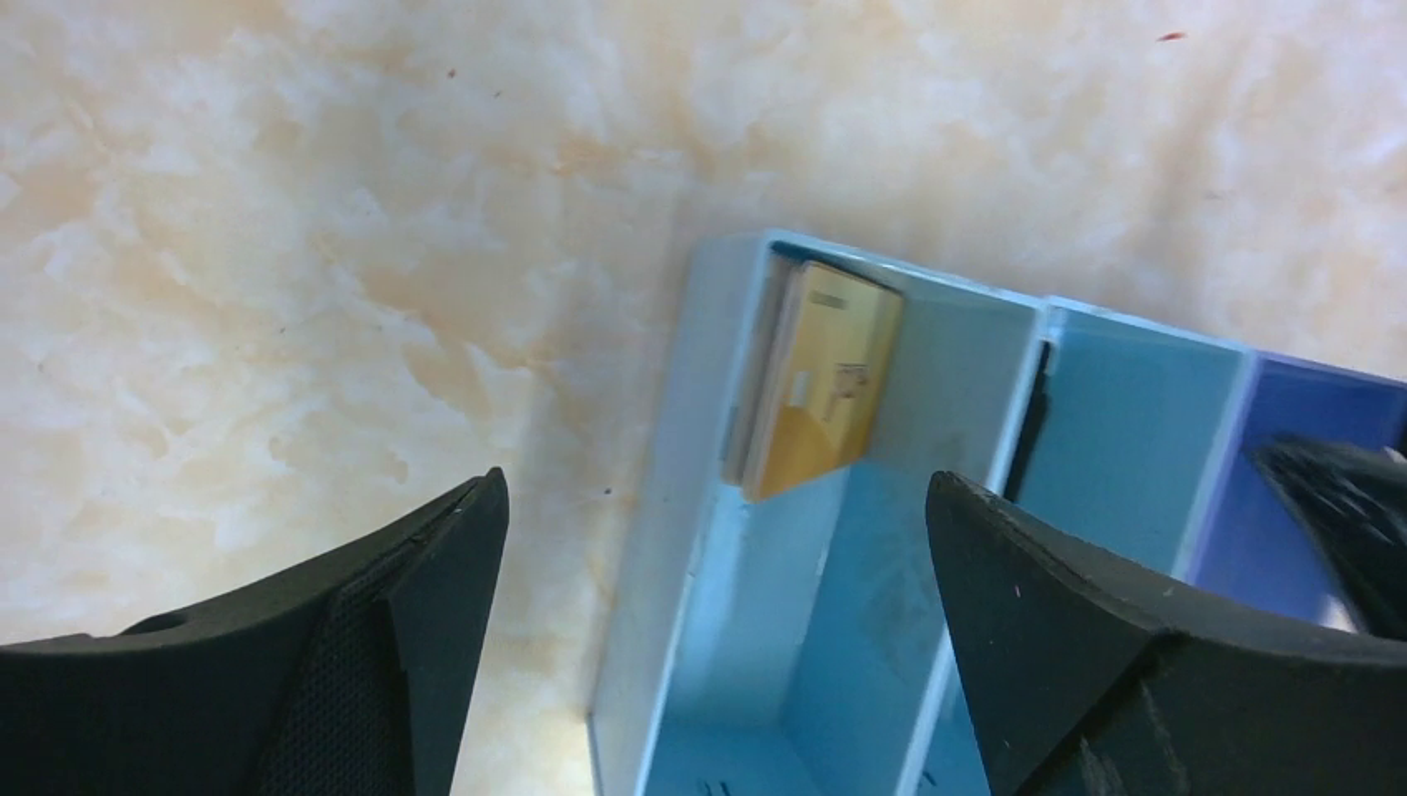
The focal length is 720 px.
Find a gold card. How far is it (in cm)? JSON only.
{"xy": [837, 327], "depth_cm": 18.1}
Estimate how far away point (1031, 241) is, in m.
0.253
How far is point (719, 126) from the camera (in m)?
0.212
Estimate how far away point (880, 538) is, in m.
0.218
